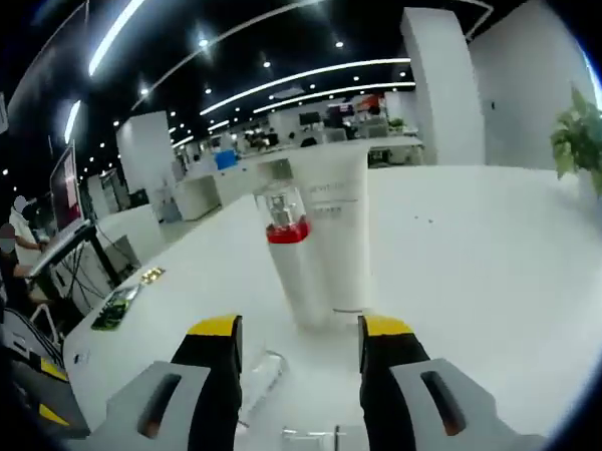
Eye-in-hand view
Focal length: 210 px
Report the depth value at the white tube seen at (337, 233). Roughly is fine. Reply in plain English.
From where the picture was taken, the white tube seen at (337, 233) is about 0.17 m away.

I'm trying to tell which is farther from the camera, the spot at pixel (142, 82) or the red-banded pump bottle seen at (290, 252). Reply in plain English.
Between the spot at pixel (142, 82) and the red-banded pump bottle seen at (290, 252), the more distant from the lens is the spot at pixel (142, 82).

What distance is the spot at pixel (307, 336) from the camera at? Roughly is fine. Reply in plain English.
Looking through the camera, the spot at pixel (307, 336) is about 0.22 m away.

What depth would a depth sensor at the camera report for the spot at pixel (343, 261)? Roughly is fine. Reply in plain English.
The spot at pixel (343, 261) lies at roughly 0.18 m from the camera.

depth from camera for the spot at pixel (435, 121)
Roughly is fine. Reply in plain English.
In camera coordinates, the spot at pixel (435, 121) has a depth of 1.84 m.

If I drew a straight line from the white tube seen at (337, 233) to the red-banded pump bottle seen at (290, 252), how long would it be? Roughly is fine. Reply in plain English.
As the crow flies, the white tube seen at (337, 233) to the red-banded pump bottle seen at (290, 252) is 0.04 m.

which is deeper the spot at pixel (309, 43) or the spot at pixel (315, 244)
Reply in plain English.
Ranking the spot at pixel (309, 43) and the spot at pixel (315, 244) by depth, the farther comes out as the spot at pixel (309, 43).

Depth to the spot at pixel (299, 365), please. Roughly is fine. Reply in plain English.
The spot at pixel (299, 365) is at a depth of 0.18 m.

